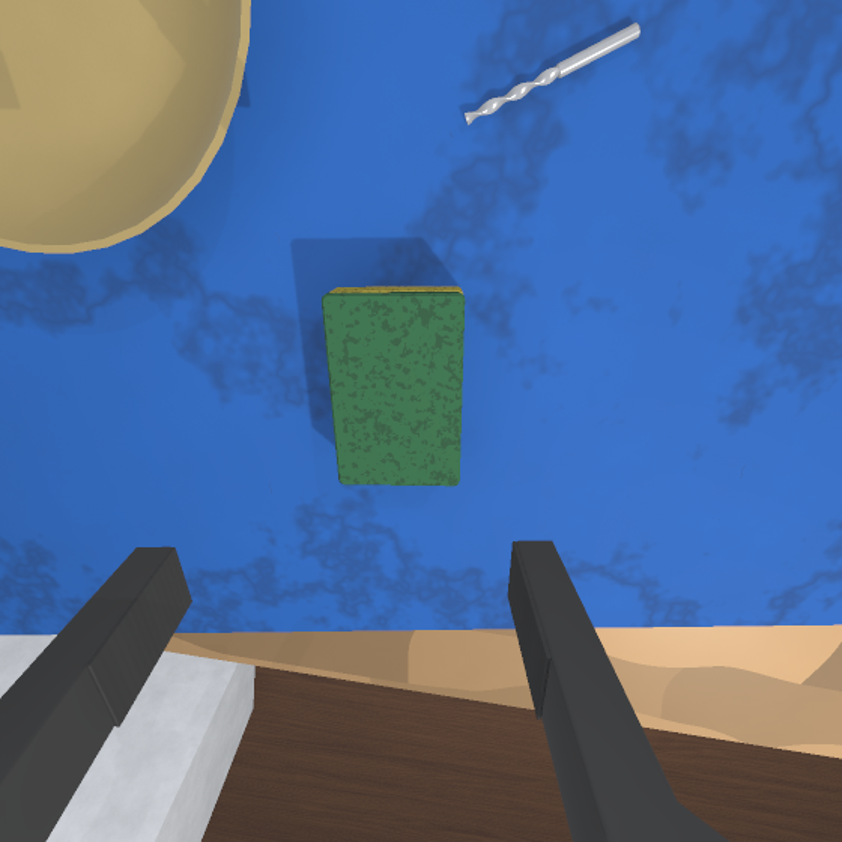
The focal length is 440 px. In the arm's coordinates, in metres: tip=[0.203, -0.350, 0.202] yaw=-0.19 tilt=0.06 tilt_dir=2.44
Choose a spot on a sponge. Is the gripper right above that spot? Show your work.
Sponge: pixel (396, 384)
Going straight down, the gripper lands at: (396, 393)
Offset right in the image ~ 0.000 m
Offset up in the image ~ 0.005 m
Image right, in the arm's axes = (cos(yaw), sin(yaw)) = (cos(-0.19), sin(-0.19)) = (0.982, -0.189)
Image up, in the arm's axes = (-sin(yaw), cos(yaw)) = (0.189, 0.982)
Move = offset right * image right + offset up * image up = 0.000 * (0.982, -0.189) + 0.005 * (0.189, 0.982) = (0.001, 0.005) m
Target = tip + move = (0.203, -0.350) + (0.001, 0.005) = (0.204, -0.345) m
Distance to move = sqrt(0.001**2 + 0.005**2) = 0.005 m
Lined up (within 0.02 m)? 0.005 < 0.02, so yes
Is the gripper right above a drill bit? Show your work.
Drill bit: pixel (560, 69)
Going straight down, the gripper lands at: (396, 393)
Offset right in the image ~ 0.063 m
Offset up in the image ~ 0.122 m
Image right, in the arm's axes = (cos(yaw), sin(yaw)) = (cos(-0.19), sin(-0.19)) = (0.982, -0.189)
Image up, in the arm's axes = (-sin(yaw), cos(yaw)) = (0.189, 0.982)
Move = offset right * image right + offset up * image up = 0.063 * (0.982, -0.189) + 0.122 * (0.189, 0.982) = (0.085, 0.108) m
Target = tip + move = (0.203, -0.350) + (0.085, 0.108) = (0.288, -0.242) m
Distance to move = sqrt(0.085**2 + 0.108**2) = 0.137 m
Lined up (within 0.02 m)? 0.137 >= 0.02, so no
